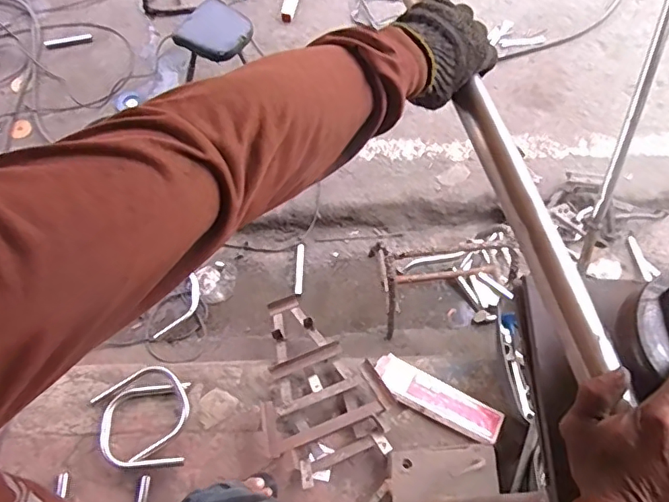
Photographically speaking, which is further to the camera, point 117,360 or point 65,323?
point 117,360

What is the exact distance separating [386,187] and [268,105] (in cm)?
143.3

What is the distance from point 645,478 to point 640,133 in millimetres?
1748

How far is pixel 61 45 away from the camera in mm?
1961

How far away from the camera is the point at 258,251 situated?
1.691m

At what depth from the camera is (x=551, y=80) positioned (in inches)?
74.77

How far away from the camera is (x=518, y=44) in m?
1.959

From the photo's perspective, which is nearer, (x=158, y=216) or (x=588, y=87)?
(x=158, y=216)

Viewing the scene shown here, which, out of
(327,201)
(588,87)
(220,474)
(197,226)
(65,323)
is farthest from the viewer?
(588,87)

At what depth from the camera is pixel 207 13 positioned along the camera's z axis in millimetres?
1703

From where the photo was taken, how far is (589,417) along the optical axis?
0.390 metres

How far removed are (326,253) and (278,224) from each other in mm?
181

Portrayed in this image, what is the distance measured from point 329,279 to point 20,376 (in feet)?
4.690

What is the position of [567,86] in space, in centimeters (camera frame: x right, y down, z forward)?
(84.3, -59.6, 190.0)

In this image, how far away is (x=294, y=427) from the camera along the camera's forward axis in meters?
1.344

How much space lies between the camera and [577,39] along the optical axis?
2.018 metres

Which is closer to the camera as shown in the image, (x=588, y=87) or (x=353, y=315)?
(x=353, y=315)

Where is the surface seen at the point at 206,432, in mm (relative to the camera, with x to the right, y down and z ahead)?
(-318, 452, 1305)

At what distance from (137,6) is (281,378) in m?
1.548

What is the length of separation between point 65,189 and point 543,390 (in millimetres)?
417

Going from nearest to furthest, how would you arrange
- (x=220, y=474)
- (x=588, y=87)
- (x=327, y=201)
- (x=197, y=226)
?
(x=197, y=226)
(x=220, y=474)
(x=327, y=201)
(x=588, y=87)

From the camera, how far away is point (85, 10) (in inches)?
80.55

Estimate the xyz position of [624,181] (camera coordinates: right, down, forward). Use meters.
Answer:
(0.958, -0.228, 1.737)
